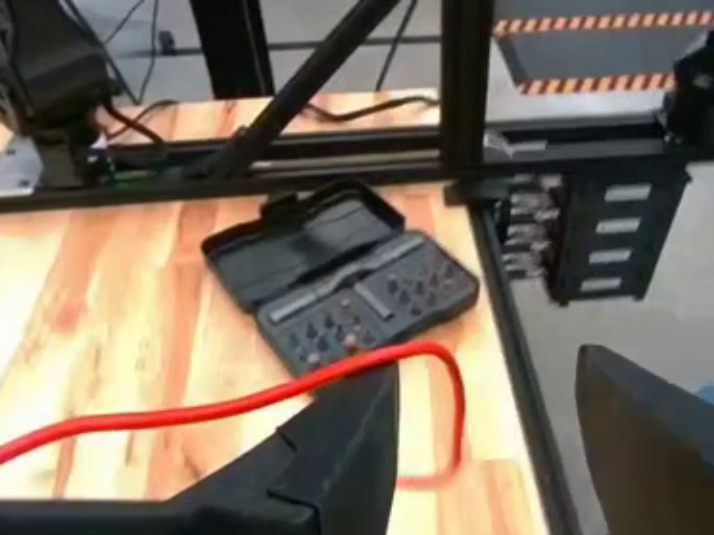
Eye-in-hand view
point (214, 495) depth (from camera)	0.2 feet
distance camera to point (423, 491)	1.3 feet
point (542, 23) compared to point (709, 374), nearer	point (709, 374)
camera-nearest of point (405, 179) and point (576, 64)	point (405, 179)
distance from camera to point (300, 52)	8.1 feet
